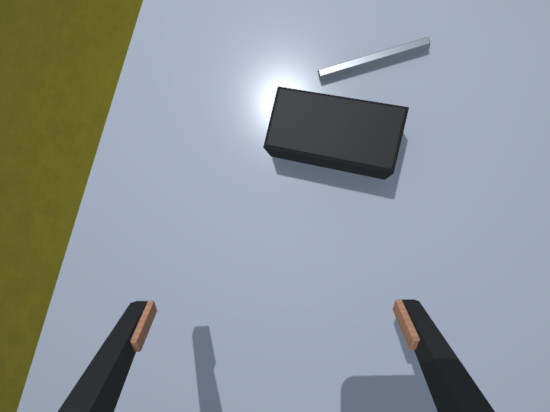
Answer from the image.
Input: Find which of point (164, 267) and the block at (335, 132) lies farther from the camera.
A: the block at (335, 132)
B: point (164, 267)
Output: B
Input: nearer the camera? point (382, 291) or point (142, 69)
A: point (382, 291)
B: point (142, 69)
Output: A
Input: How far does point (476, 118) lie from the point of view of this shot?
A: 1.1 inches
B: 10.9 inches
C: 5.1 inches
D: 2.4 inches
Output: C
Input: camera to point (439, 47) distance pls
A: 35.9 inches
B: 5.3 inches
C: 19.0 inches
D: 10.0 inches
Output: B
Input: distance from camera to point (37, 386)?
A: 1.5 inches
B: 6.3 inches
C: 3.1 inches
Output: B
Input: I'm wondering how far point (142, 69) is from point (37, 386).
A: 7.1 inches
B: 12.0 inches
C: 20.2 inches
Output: A
